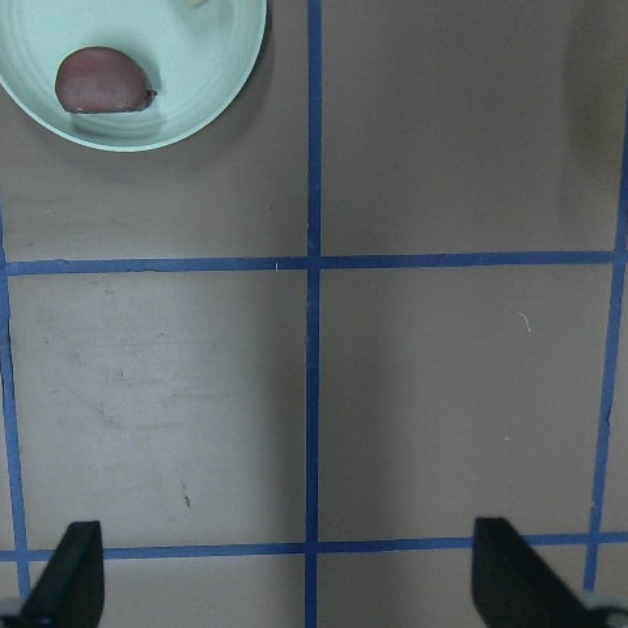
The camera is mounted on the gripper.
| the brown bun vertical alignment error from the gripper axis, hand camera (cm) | up by 19 |
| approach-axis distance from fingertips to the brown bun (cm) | 27 |
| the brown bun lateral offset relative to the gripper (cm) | left by 10 |
